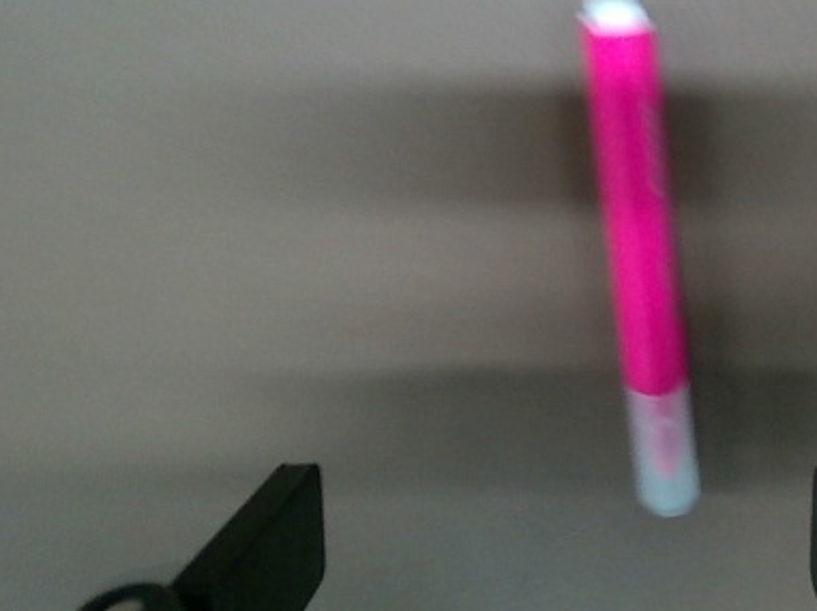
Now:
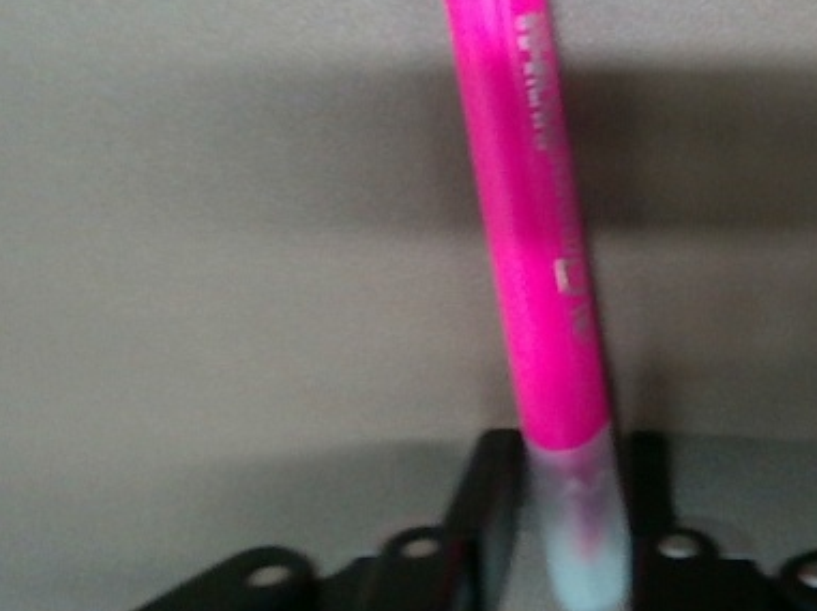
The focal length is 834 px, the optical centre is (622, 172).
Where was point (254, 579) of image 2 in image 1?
on the gripper
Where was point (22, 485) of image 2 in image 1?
[267, 422]
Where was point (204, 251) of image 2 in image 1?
[418, 258]
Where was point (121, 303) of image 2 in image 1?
[354, 293]
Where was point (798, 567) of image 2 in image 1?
on the gripper
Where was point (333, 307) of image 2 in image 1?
[504, 298]
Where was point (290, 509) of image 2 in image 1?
[459, 440]
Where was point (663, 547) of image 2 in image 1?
on the gripper
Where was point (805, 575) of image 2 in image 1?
on the gripper
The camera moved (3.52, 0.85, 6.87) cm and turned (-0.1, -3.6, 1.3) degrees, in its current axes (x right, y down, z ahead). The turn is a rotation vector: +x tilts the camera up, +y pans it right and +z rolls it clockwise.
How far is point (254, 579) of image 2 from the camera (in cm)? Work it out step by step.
In image 1: it moves with the camera, so can't triangulate
Depth by eye ≈ 10.8 cm
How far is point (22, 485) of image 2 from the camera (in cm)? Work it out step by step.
In image 1: (267, 422)
Lens distortion: small
Without the rotation = (267, 422) rotated by (0.1, 3.6, -1.3) degrees = (333, 422)
Shift in x = 333 - 22 = 311 px
Pixels from centre = 333 - 622 = -289 px
Depth = (focal length · move right - pixels from centre · move ahead) / shift = (834 · 3.52 - (-289) · 6.87) / 311 = (2935.68 - (-1985.43)) / 311 = 4921.11 / 311 = 15.8 cm
